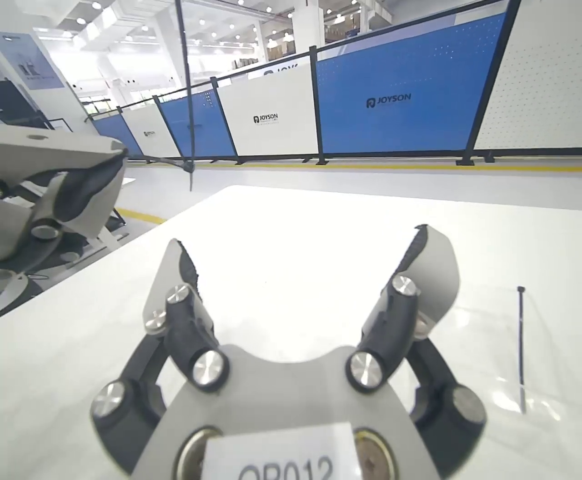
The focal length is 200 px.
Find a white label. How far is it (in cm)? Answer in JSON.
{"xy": [322, 452], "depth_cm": 4.2}
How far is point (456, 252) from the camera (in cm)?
29.6
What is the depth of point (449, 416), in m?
0.060
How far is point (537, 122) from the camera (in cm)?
118.8
